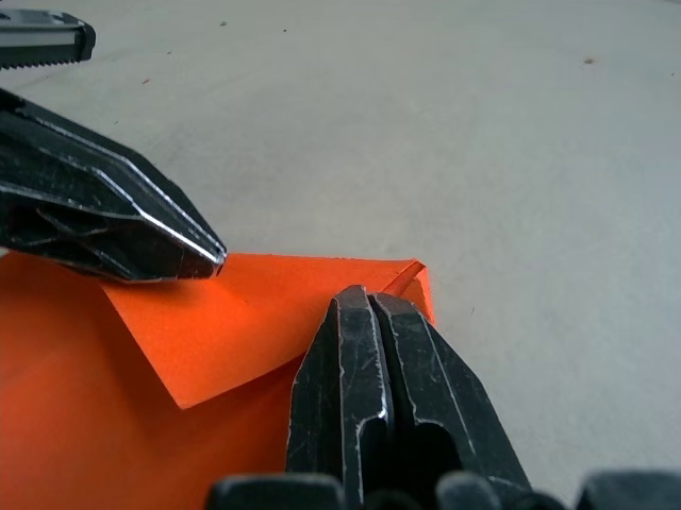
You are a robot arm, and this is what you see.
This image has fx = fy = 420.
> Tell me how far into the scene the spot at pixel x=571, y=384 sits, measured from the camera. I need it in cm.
9.8 cm
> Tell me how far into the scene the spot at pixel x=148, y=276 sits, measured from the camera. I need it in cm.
10.0 cm
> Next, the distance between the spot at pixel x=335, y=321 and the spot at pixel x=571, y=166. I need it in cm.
12.1 cm
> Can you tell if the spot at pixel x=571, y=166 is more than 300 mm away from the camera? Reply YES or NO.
NO
